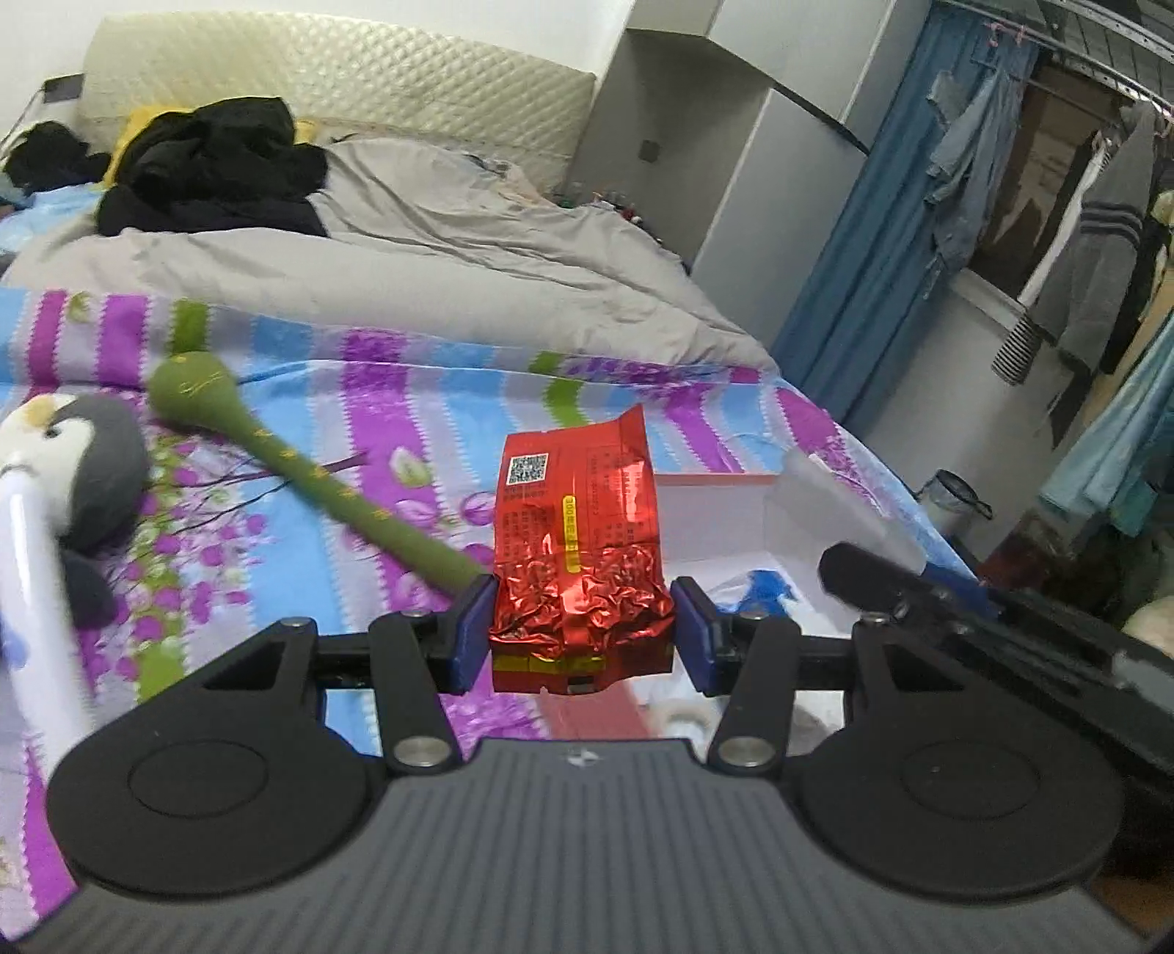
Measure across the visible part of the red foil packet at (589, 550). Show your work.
Actual size ≈ 4.7 cm
Edge pixels: (495, 558), (659, 545)
Apparent size = √((659 − 495)² + (558 − 545)²) = 165 px
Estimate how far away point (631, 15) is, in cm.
155.9
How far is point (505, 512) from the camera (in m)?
0.17
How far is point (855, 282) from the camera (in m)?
2.21
